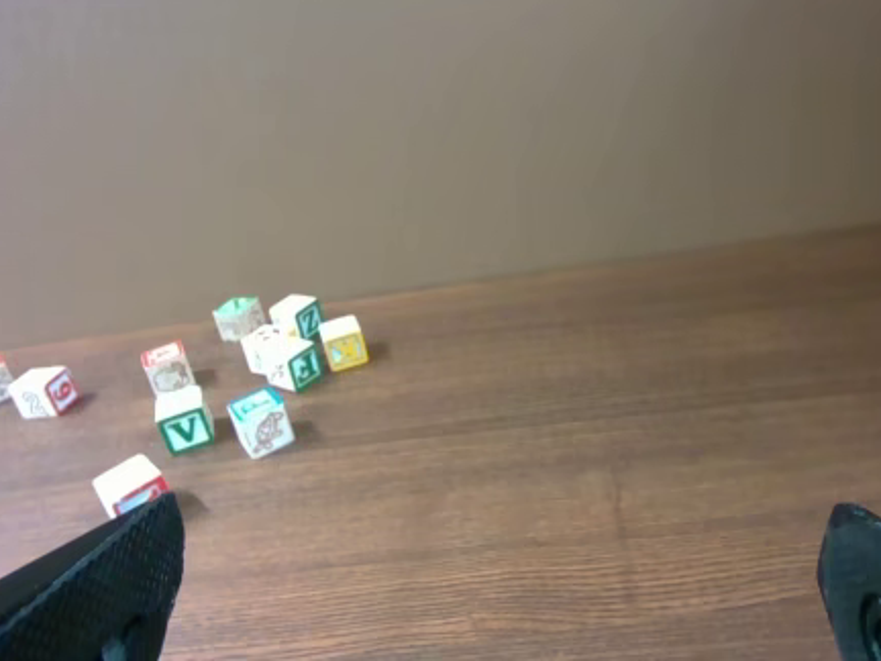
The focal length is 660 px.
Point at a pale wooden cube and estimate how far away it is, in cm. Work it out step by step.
Location: (260, 415)
Opposite edges: (251, 395), (275, 451)
Apparent size = sqrt((275 - 251)^2 + (451 - 395)^2) = 61 px
Actual size: about 4.0 cm
Depth = focal length * actual size / apparent size = 660 * 4.0 / 61 = 43.3 cm
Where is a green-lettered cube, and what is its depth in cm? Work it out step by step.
Location: (184, 419)
Opposite edges: (175, 392), (193, 450)
Apparent size = sqrt((193 - 175)^2 + (450 - 392)^2) = 61 px
Actual size: about 4.1 cm
Depth = focal length * actual size / apparent size = 660 * 4.1 / 61 = 44.4 cm
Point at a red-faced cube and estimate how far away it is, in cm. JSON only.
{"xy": [129, 486], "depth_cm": 36.6}
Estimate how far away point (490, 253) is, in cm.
61.8
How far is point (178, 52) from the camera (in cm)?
52.9
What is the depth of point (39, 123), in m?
0.55
